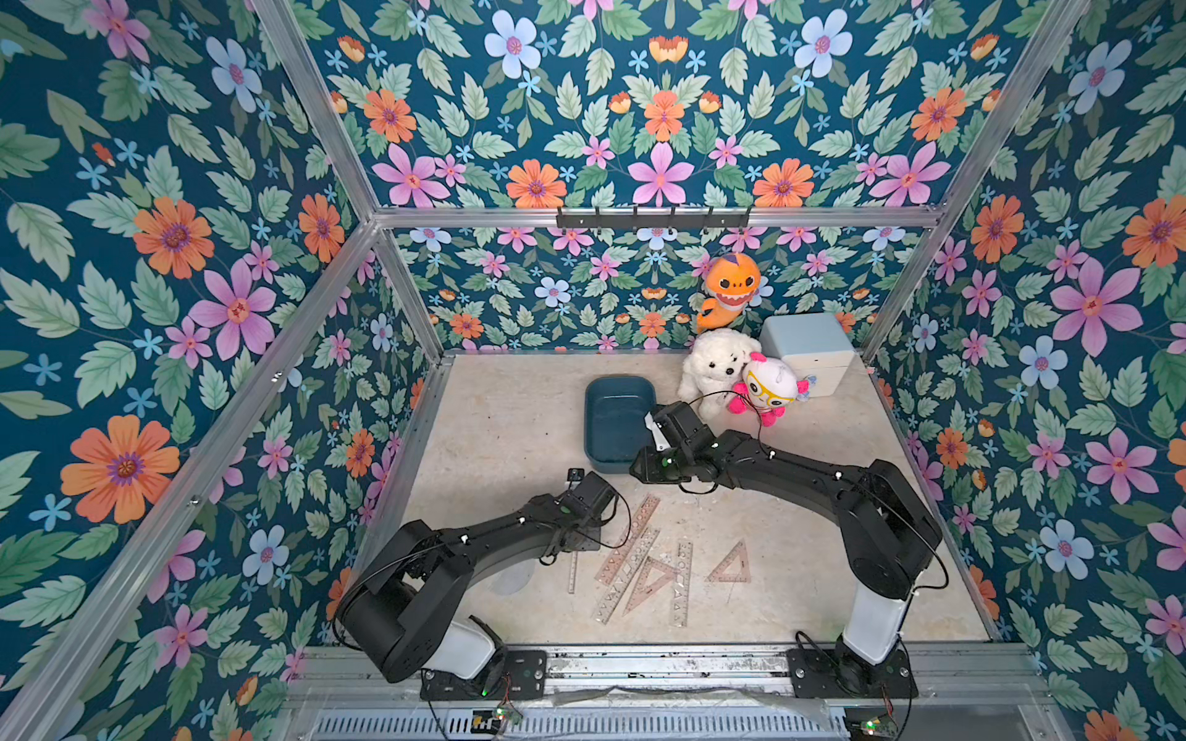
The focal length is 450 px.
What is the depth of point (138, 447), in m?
0.53
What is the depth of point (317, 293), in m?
0.78
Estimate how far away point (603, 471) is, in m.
0.98
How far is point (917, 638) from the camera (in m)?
0.80
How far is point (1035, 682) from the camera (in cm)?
75.9
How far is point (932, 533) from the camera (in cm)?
50.8
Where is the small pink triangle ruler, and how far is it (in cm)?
(734, 567), 87.3 cm
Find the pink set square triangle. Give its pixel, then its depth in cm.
(655, 575), 86.1 cm
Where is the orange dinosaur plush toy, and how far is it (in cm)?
(734, 279), 98.3 cm
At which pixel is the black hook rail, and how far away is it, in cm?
(597, 221), 93.5 cm
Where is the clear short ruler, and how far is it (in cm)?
(683, 564), 87.3 cm
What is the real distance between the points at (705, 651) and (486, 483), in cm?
54.5
